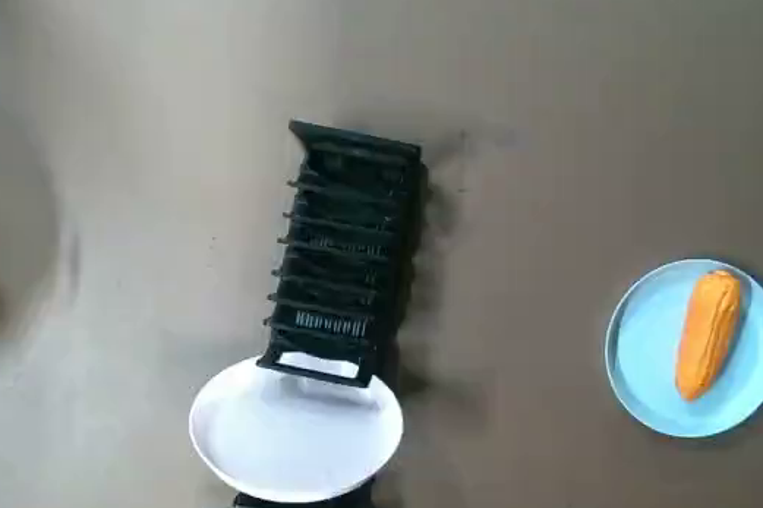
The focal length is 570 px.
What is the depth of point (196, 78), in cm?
56.8
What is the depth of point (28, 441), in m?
0.598
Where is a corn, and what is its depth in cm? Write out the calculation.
Position in the image: (709, 331)
Endpoints: (693, 398), (724, 270)
Span in the image = √((724 - 693)² + (398 - 270)²) = 132 px
Actual span ≈ 13.2 cm
Distance = focal length · actual span / span in the image = 570 · 13.2 / 132 = 57.0 cm
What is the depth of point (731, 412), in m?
0.593
